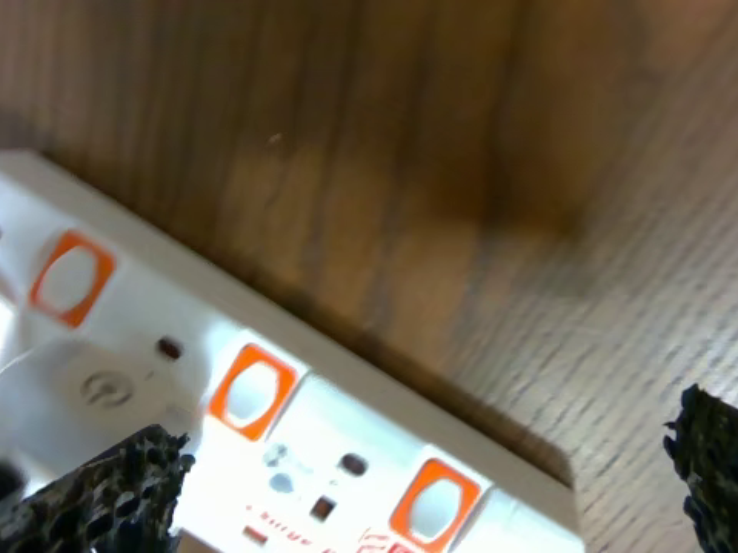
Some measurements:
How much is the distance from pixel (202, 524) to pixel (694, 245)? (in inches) ~5.9 in.
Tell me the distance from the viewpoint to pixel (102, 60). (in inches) ~5.4 in.
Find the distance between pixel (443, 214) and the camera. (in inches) ~4.9 in.
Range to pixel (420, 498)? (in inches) ~4.9 in.
